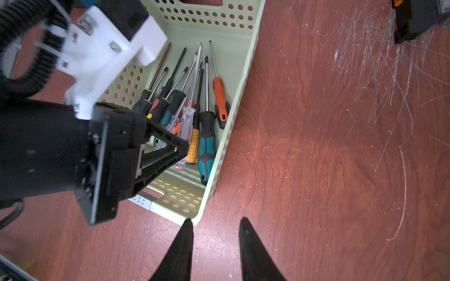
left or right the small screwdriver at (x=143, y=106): Left
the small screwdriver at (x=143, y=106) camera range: 281 mm
